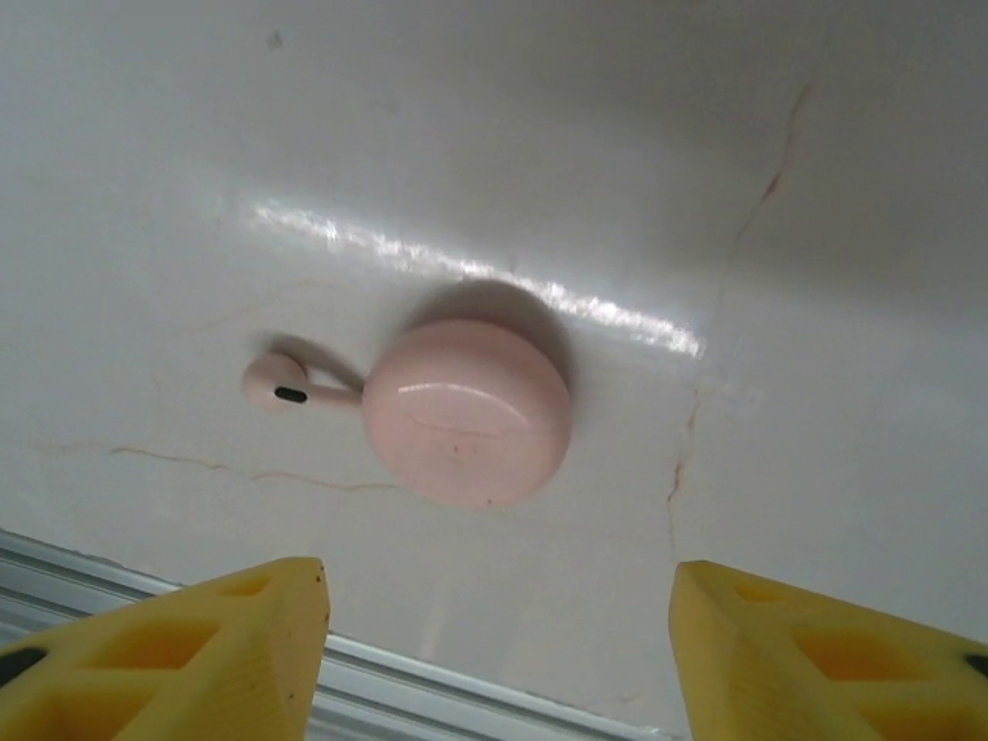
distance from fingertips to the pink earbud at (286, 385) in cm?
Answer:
8.3
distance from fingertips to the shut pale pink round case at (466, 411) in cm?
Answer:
4.6
